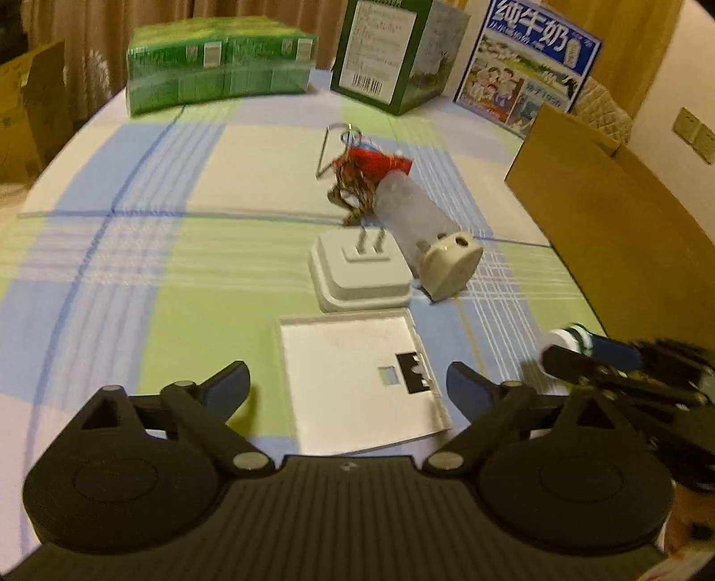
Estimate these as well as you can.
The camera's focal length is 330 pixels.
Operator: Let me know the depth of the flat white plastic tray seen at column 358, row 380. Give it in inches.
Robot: About 7.5 in
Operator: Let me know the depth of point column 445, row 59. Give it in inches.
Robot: About 19.7 in
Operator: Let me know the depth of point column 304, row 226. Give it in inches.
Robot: About 10.5 in
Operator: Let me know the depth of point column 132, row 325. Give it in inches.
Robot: About 7.0 in
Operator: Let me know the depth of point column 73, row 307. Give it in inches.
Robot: About 6.7 in
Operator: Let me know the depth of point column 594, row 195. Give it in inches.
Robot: About 10.5 in
